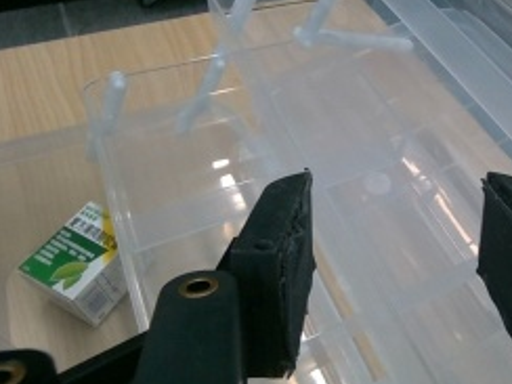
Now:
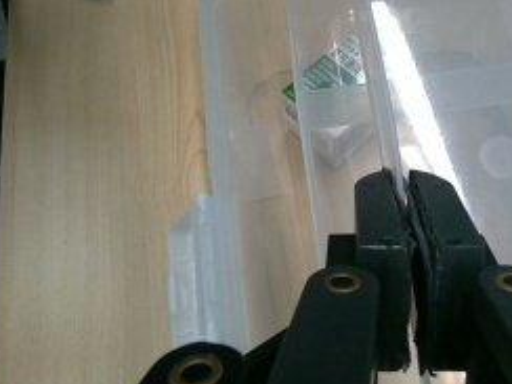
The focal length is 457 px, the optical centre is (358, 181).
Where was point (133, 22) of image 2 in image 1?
out of view
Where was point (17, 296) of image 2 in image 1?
out of view
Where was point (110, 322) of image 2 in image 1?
out of view
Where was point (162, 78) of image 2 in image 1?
out of view
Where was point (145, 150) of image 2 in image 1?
out of view
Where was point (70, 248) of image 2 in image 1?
out of view
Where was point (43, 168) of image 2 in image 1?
out of view
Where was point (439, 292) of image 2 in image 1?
on the gripper
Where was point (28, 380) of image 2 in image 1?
out of view
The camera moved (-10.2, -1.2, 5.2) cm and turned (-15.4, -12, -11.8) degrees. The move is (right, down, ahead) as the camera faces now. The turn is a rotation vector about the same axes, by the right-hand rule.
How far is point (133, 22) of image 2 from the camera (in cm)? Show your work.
Match in image 1: out of view, so can't triangulate
Depth ≈ 33.4 cm
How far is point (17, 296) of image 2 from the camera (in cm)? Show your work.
Match in image 1: out of view, so can't triangulate
Depth ≈ 26.2 cm
